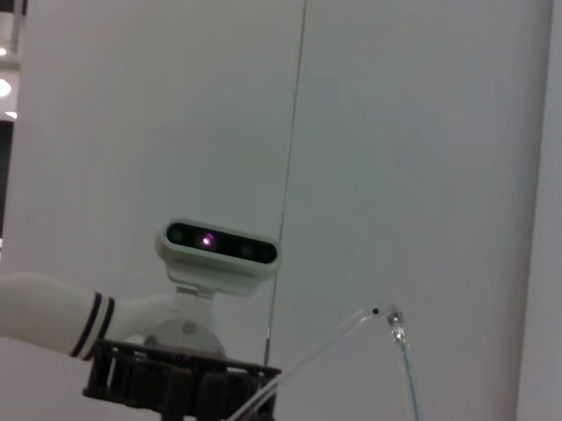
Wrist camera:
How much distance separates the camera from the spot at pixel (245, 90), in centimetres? 83.8 centimetres
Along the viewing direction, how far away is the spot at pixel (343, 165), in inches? 33.8 inches
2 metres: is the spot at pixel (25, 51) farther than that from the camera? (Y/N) N
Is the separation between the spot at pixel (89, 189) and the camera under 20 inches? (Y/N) N
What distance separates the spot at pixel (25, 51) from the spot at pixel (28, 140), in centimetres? 13.4 centimetres
